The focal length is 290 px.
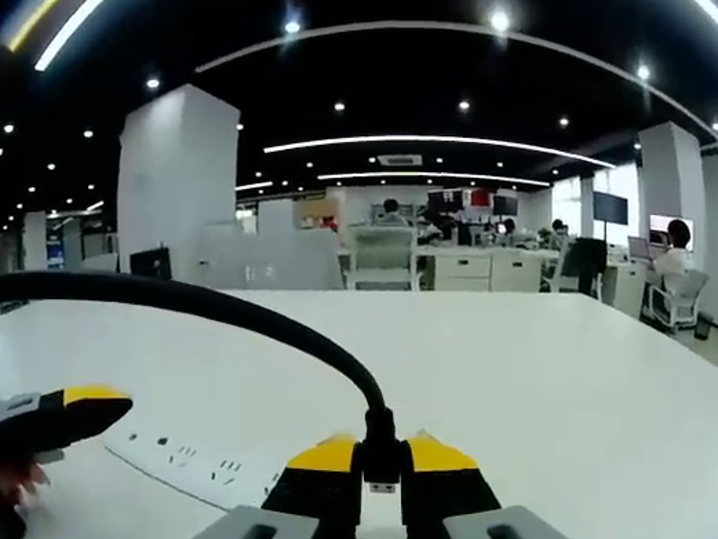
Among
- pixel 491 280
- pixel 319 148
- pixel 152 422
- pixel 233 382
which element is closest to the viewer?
pixel 152 422

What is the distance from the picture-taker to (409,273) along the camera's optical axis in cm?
205.7

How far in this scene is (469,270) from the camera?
2.025 meters

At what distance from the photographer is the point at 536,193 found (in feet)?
18.144

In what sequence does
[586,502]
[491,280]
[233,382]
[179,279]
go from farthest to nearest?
[179,279] > [491,280] > [233,382] > [586,502]

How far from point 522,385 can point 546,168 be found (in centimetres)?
652.0

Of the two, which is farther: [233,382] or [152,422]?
[233,382]

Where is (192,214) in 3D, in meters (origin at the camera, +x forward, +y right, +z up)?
(2.549, -1.663, 0.583)

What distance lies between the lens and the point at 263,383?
0.983 feet

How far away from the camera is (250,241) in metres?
0.991

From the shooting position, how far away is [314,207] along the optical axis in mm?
3090

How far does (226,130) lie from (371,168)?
118.60 inches

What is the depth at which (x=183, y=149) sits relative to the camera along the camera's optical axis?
230.8 centimetres

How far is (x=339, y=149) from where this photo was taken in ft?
17.269

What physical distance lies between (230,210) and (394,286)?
7.446ft

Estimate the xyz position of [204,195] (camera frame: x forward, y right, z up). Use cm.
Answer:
(271.0, -162.4, 81.3)

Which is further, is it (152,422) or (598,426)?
(152,422)

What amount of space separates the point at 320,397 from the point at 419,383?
0.351ft

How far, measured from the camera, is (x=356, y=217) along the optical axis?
19.114 feet

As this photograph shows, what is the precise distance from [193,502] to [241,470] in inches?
1.89

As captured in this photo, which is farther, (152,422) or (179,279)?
(179,279)

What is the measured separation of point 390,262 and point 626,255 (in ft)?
8.774

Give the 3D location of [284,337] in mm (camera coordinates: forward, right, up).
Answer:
(76, -20, -18)
